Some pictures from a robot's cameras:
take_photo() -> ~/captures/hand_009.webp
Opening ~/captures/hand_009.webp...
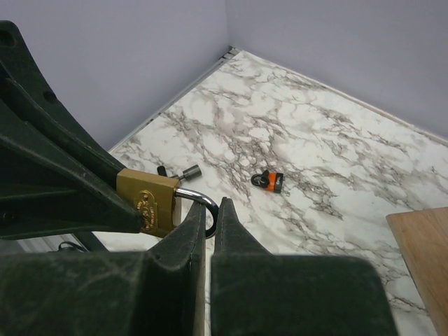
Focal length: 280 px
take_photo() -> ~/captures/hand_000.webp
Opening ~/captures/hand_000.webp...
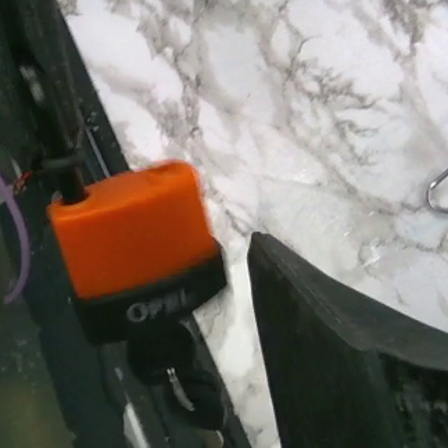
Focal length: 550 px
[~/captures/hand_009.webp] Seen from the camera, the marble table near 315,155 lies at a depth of 68 cm.
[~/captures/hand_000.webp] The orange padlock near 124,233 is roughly 4 cm across.
